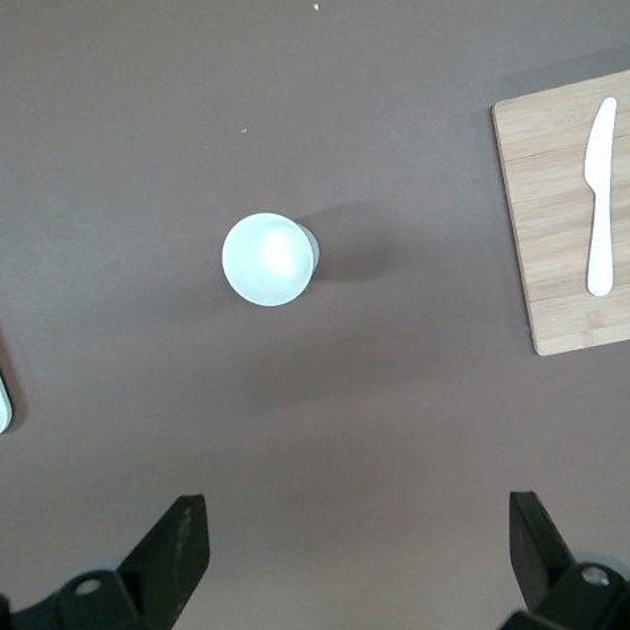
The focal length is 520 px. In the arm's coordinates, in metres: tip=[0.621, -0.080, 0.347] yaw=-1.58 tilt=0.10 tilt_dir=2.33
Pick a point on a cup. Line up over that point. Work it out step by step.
Cup: at (269, 255)
Going straight down, the gripper lands at: (403, 309)
Gap right in the image: about -0.123 m
Gap up in the image: about 0.055 m
Image right, in the arm's axes = (cos(yaw), sin(yaw)) = (cos(-1.58), sin(-1.58)) = (-0.009, -1.000)
Image up, in the arm's axes = (-sin(yaw), cos(yaw)) = (1.000, -0.009)
Move = gap right * image right + gap up * image up = -0.123 * (-0.009, -1.000) + 0.055 * (1.000, -0.009) = (0.056, 0.123) m
Goal = tip + move = (0.621, -0.080) + (0.056, 0.123) = (0.677, 0.043) m
Length of the move = sqrt(0.056^2 + 0.123^2) = 0.135 m
Lined up before moving (within 0.02 m)? 0.135 >= 0.02, so no
